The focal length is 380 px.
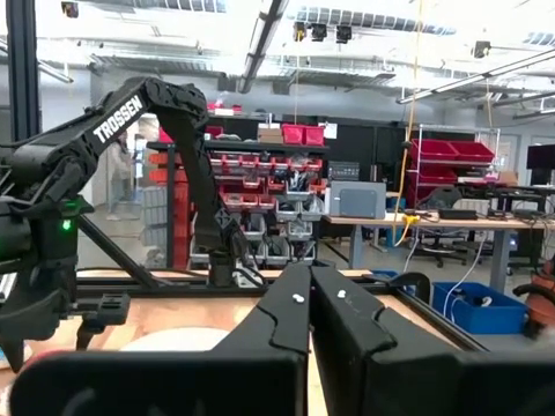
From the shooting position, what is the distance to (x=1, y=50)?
4227 mm

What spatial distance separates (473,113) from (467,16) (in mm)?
1748

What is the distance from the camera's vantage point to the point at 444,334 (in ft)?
1.978

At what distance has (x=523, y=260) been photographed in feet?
11.693

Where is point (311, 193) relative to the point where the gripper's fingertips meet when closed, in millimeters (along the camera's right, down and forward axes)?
(196, -106, 2159)

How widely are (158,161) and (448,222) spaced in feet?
6.345

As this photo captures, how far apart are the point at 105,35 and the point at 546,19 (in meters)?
4.528

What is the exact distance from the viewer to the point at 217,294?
71.9cm

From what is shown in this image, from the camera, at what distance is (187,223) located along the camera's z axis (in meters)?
2.389

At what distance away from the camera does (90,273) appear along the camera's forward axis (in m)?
0.784

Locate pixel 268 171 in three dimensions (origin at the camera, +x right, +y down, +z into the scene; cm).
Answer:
(-5.3, -21.8, 225.3)

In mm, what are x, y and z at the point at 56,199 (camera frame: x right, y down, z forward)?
(-234, -9, 389)

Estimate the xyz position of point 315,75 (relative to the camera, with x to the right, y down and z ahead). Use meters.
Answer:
(0.474, -1.677, 4.752)

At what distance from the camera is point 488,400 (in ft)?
0.115

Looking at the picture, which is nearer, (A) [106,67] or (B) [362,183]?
(B) [362,183]

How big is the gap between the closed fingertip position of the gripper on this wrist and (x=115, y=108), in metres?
0.454

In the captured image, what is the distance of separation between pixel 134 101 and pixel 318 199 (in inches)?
75.25

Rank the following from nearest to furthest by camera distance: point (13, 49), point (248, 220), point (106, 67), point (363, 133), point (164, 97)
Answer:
point (164, 97) < point (13, 49) < point (248, 220) < point (363, 133) < point (106, 67)

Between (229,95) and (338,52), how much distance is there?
143.6 cm

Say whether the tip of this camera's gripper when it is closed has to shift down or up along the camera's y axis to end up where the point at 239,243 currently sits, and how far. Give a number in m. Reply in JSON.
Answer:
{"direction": "down", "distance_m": 0.051}

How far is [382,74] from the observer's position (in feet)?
15.439

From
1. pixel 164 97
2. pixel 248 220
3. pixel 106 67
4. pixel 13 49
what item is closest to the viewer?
pixel 164 97

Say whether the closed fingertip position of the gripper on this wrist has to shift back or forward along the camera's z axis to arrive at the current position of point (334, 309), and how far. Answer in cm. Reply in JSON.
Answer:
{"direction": "back", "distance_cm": 3.6}

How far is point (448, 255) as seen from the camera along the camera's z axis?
3.782 meters

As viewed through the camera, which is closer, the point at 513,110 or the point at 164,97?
the point at 164,97

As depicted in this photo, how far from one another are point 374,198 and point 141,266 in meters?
1.829
